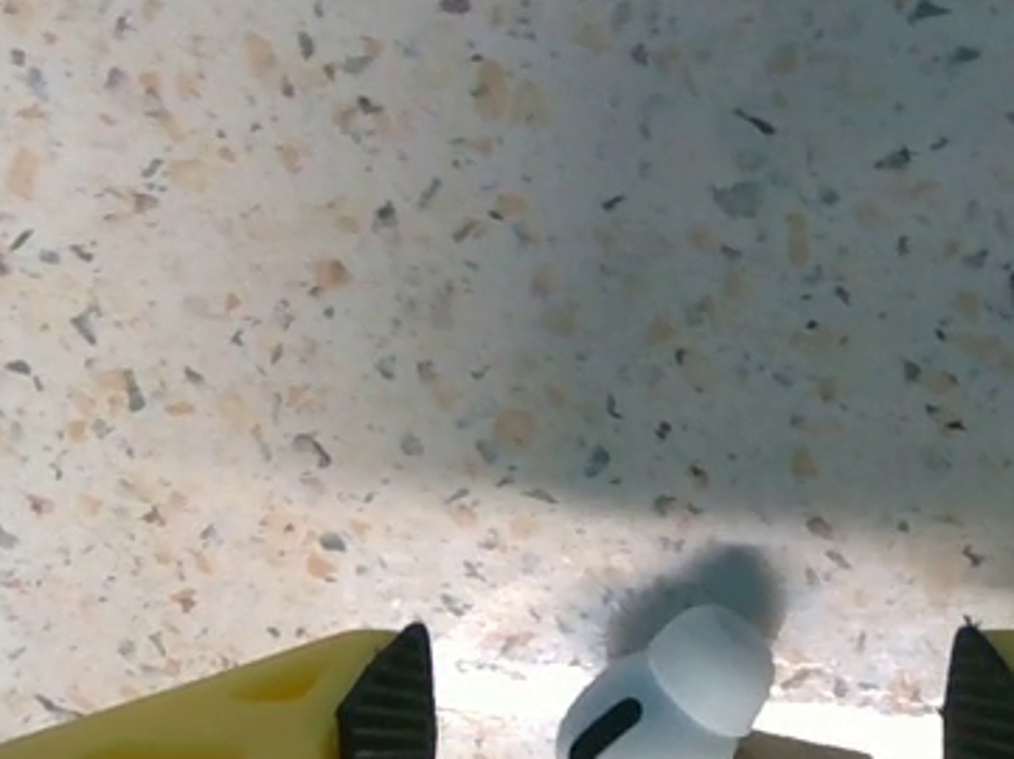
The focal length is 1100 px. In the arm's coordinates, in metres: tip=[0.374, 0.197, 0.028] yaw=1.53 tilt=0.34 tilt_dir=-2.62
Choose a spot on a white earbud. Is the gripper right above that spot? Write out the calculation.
White earbud: at (650, 735)
Where the gripper would land: (718, 592)
Gap right in the picture ~ -0.006 m
Gap up in the picture ~ -0.012 m
Picture right, in the arm's axes = (cos(yaw), sin(yaw)) = (cos(1.53), sin(1.53)) = (0.041, 0.999)
Picture up, in the arm's axes = (-sin(yaw), cos(yaw)) = (-0.999, 0.041)
Move = gap right * picture right + gap up * picture up = -0.006 * (0.041, 0.999) + (-0.012) * (-0.999, 0.041) = (0.012, -0.006) m
New position = tip + move = (0.374, 0.197) + (0.012, -0.006) = (0.386, 0.191) m
Length of the move = sqrt(0.012**2 + (-0.006)**2) = 0.013 m
Lined up (within 0.02 m)? 0.013 < 0.02, so yes
